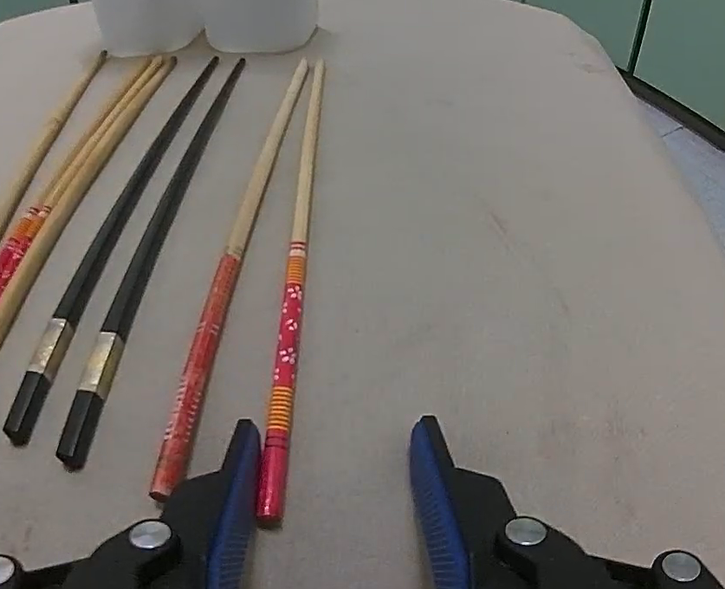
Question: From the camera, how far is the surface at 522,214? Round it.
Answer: The surface at 522,214 sits about 19 cm away.

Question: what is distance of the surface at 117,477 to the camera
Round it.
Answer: The depth is 12 cm.

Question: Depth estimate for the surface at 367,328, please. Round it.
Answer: 15 cm or so.

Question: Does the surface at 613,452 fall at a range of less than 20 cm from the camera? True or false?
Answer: true

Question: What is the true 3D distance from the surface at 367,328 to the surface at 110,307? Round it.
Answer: I get 8 cm.

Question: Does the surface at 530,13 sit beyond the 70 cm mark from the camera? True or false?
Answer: false

